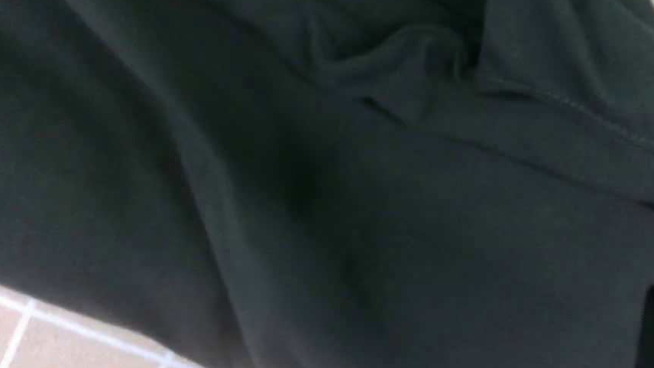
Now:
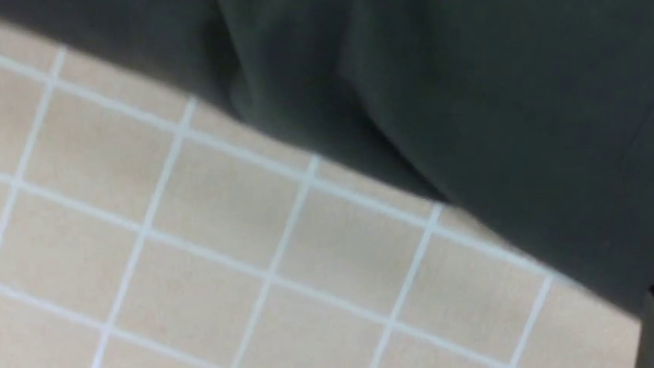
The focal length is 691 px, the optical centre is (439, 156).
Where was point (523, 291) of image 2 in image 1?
out of view
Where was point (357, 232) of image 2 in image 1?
out of view
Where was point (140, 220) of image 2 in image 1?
out of view
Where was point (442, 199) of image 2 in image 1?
out of view
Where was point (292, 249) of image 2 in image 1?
out of view
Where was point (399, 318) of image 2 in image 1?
out of view
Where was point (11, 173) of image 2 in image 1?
out of view
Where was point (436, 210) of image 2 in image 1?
out of view
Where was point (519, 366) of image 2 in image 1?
out of view
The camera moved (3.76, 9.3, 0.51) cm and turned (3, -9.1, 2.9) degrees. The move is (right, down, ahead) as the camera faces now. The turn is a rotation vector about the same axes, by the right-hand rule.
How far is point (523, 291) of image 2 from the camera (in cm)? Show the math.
In image 1: out of view, so can't triangulate
Depth ≈ 24.4 cm
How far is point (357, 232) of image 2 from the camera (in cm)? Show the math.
In image 1: out of view, so can't triangulate
Depth ≈ 24.1 cm
